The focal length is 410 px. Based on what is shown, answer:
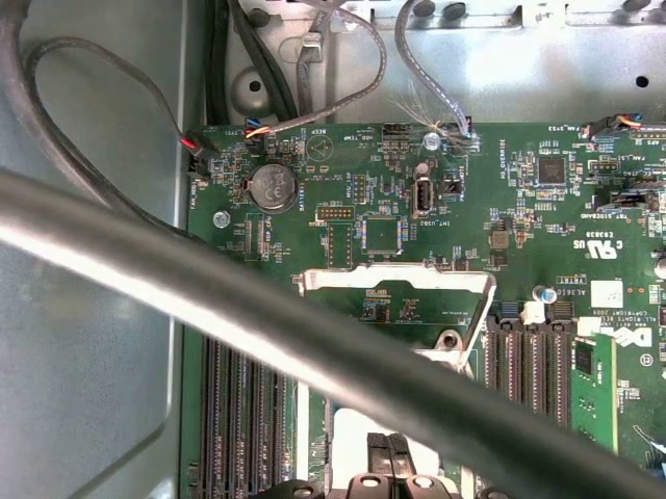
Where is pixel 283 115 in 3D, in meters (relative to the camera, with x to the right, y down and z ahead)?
(-0.024, -0.067, 0.197)

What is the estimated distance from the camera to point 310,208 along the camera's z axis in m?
0.18

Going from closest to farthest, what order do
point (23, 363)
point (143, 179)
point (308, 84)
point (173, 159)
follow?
point (23, 363), point (143, 179), point (173, 159), point (308, 84)

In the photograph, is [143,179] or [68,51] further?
[143,179]

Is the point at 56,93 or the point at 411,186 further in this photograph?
the point at 411,186

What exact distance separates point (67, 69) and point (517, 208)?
171mm

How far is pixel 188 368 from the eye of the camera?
18.3 cm

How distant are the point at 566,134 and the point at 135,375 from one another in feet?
0.67

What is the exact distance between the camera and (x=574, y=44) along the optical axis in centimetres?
19.5

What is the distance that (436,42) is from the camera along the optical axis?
0.655ft

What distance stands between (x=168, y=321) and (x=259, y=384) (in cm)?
4.8

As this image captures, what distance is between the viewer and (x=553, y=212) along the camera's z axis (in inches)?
7.00

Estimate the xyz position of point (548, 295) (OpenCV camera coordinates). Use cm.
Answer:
(8.9, 1.7, 16.8)

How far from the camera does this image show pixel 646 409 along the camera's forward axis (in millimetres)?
171

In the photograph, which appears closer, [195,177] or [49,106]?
[49,106]

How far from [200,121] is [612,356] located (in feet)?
0.65

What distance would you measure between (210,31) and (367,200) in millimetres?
121

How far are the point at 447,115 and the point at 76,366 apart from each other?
0.18m

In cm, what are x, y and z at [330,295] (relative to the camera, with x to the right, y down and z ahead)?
(-0.1, 1.8, 18.3)

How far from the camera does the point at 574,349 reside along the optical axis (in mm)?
165

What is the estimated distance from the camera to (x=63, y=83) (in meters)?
0.11

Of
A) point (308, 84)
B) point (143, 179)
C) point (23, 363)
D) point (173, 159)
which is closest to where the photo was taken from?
point (23, 363)

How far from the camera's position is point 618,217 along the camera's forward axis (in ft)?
0.58
